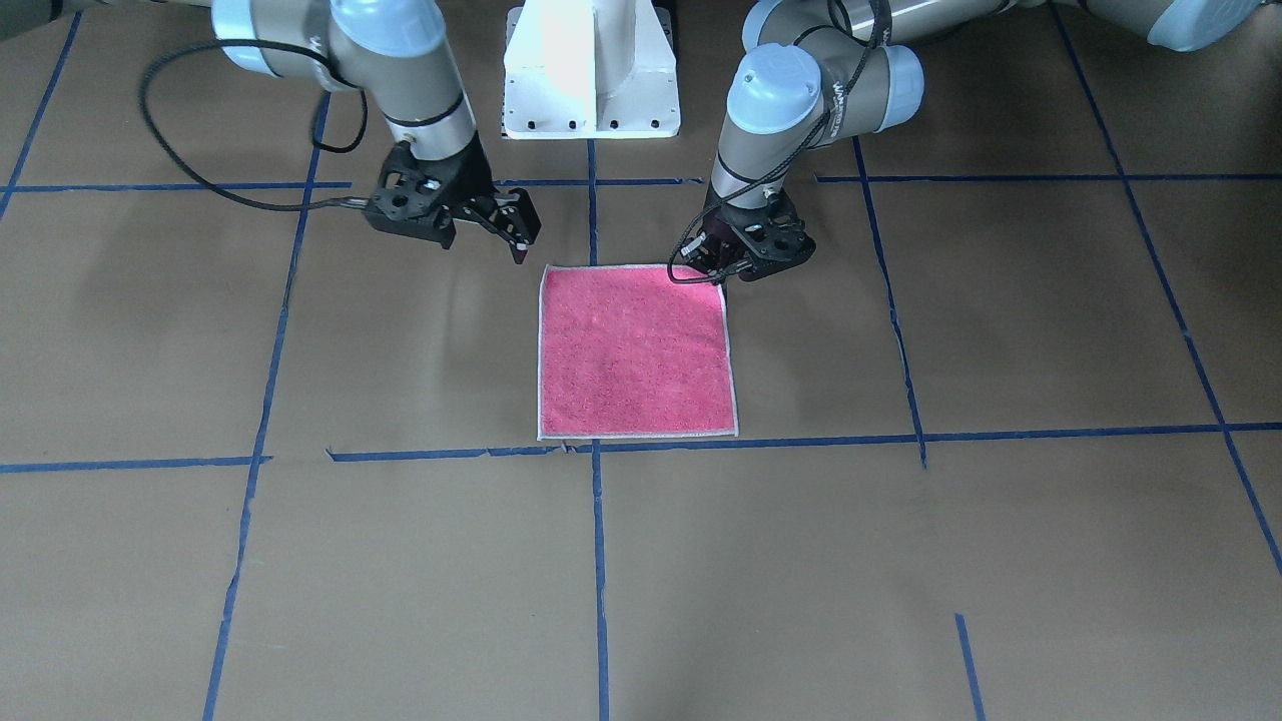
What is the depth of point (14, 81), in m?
1.02
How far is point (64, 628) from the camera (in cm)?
72.9
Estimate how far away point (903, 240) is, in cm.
97.8
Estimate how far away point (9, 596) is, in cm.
74.1
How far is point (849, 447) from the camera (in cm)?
85.0
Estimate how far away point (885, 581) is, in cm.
78.4
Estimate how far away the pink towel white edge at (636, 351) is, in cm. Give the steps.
Actual size ≈ 24.6 cm
Opposite edges: (540, 351), (731, 351)
Apparent size = 731 − 540 = 191 px
Focal length ≈ 690 px
Distance = focal length × actual size ÷ apparent size = 690 × 24.6 ÷ 191 = 88.9 cm
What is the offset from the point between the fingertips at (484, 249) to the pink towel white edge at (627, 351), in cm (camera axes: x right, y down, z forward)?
16.4, 11.7, 8.2
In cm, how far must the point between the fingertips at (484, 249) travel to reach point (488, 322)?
11.9
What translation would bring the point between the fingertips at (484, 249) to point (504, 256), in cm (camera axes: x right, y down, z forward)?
-0.4, -1.4, 13.7
